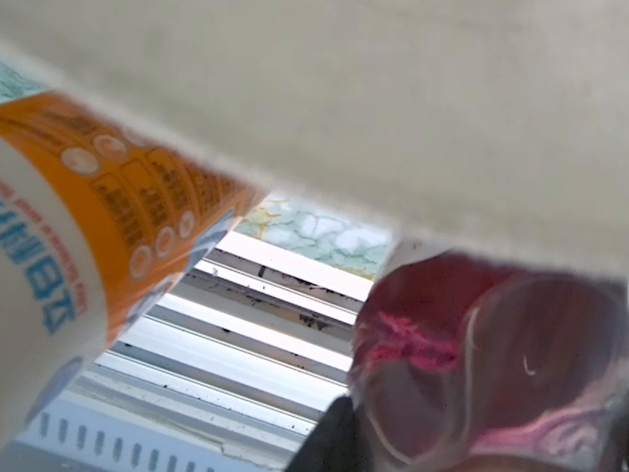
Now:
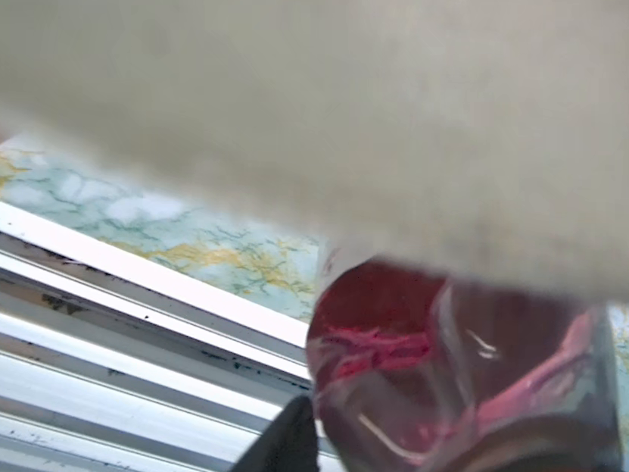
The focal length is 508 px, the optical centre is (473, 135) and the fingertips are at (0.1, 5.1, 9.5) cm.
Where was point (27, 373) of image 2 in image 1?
[297, 379]
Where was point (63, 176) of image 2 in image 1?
[303, 217]
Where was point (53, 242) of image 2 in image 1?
[301, 272]
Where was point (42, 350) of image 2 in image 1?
[305, 360]
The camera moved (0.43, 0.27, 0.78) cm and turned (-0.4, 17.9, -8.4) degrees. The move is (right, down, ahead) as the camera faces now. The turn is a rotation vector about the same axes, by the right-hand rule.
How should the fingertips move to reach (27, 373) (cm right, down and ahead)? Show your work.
In image 1: (297, 379)
Lens distortion: small, but non-square pixels can throw off triangulation
Depth by eye ≈ 22.5 cm
Right of the camera ≈ -19.9 cm
Down from the camera ≈ 9.9 cm
From the fingertips = (right, down, depth) - fingertips = (-19.9, 9.9, 22.5) - (0.1, 5.1, 9.5) = (-20.0, 4.8, 13.0) cm
Between the fingers? no
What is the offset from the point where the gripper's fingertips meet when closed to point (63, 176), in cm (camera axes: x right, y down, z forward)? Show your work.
In image 1: (303, 217)
Lens distortion: small, but non-square pixels can throw off triangulation
Depth by eye ≈ 20.6 cm
Right of the camera ≈ -16.8 cm
Down from the camera ≈ 1.5 cm
From the fingertips = (right, down, depth) - fingertips = (-16.8, 1.5, 20.6) - (0.1, 5.1, 9.5) = (-16.9, -3.6, 11.1) cm
Between the fingers? no
